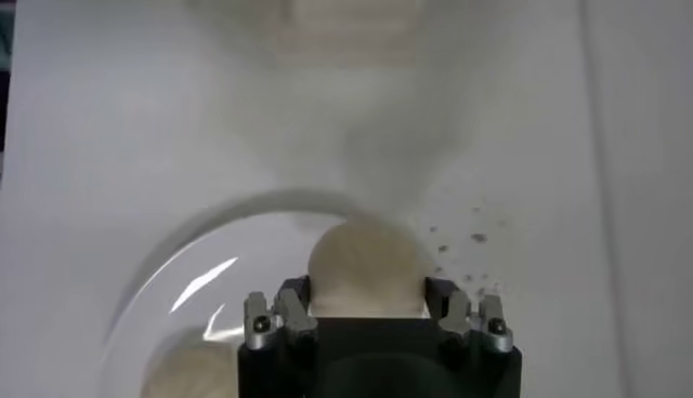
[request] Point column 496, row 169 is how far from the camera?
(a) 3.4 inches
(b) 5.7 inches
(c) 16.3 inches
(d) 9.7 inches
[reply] c
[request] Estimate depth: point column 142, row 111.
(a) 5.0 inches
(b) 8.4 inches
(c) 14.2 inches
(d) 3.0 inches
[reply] c
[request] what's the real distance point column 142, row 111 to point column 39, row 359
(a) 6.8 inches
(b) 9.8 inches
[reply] b
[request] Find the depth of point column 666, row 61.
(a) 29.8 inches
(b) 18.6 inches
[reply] b
